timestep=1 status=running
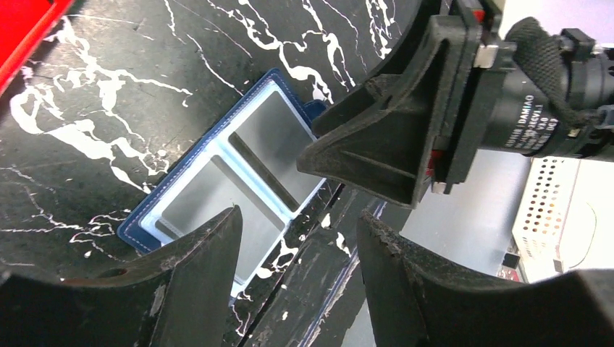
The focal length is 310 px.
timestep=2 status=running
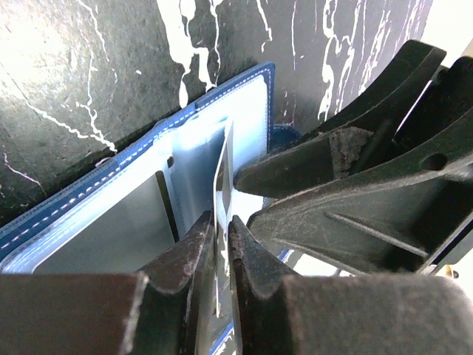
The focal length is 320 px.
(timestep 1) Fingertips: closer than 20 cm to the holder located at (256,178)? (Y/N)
Y
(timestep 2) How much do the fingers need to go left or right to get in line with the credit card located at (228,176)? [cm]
That's 0.4 cm to the right.
